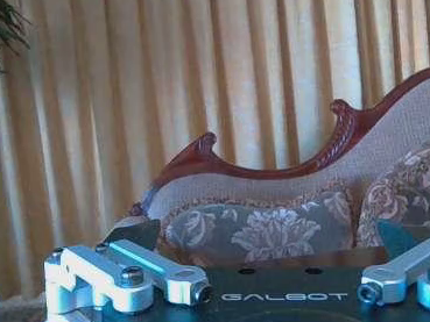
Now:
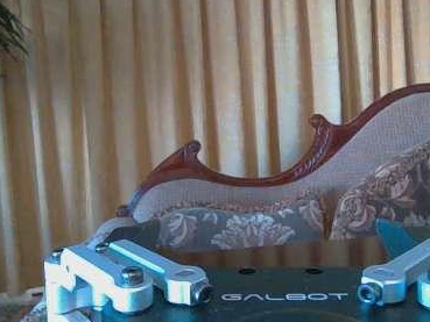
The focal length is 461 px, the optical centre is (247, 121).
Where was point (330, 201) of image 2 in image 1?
[357, 192]
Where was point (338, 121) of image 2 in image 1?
[360, 106]
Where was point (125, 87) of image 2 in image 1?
[133, 79]
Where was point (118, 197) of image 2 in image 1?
[131, 194]
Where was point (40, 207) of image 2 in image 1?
[51, 207]
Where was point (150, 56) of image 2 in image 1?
[158, 45]
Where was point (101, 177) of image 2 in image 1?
[113, 173]
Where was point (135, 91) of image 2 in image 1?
[144, 82]
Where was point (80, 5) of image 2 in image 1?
out of view
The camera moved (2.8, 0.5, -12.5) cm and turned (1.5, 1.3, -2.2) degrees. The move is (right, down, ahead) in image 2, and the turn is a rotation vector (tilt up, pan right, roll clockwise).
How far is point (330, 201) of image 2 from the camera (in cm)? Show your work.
Match in image 1: (357, 192)
Lens distortion: small
Without the rotation = (357, 192) rotated by (-1.5, -1.3, 2.2) degrees = (343, 208)
Parallax in x = 343 − 330 = 13 px
Pixels from centre = 343 − 247 = 96 px
Depth = (focal length × move right − pixels from centre × move ahead) / parallax = (461 × 2.8 − 96 × (-12.5)) / 13 = (1290.8 − (-1200)) / 13 = 2490.8 / 13 = 191.6 cm
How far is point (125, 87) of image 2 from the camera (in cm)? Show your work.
Match in image 1: (133, 79)
Lens distortion: small
Without the rotation = (133, 79) rotated by (-1.5, -1.3, 2.2) degrees = (124, 86)
Parallax in x = 124 − 125 = -1 px, too small to triangulate
Depth by eye ≈ 249.9 cm
